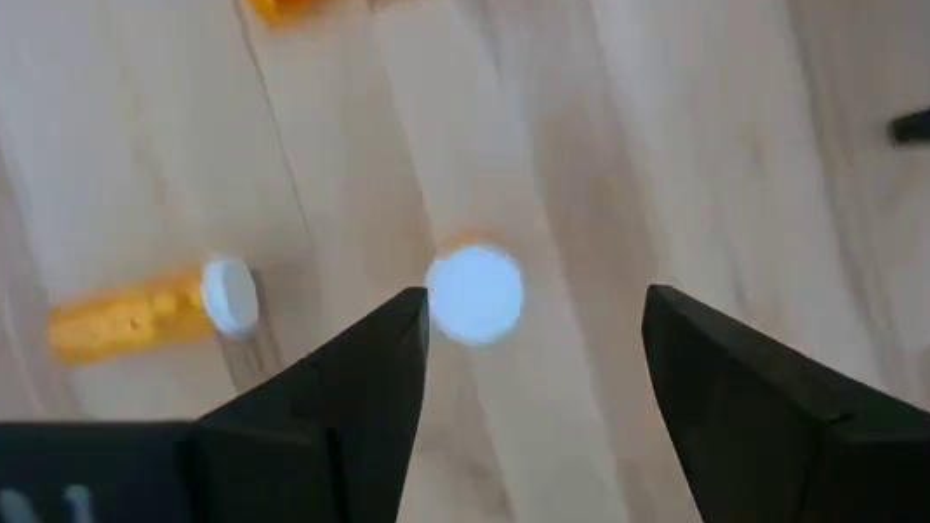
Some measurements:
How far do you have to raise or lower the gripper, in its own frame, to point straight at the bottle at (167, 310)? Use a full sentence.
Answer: In the tool frame, the vertical correction needed to align with the bottle at (167, 310) is 0.039 m down.
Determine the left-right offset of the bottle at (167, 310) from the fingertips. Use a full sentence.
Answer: The left/right displacement of the bottle at (167, 310) relative to the tool tip is 0.117 m to the left.
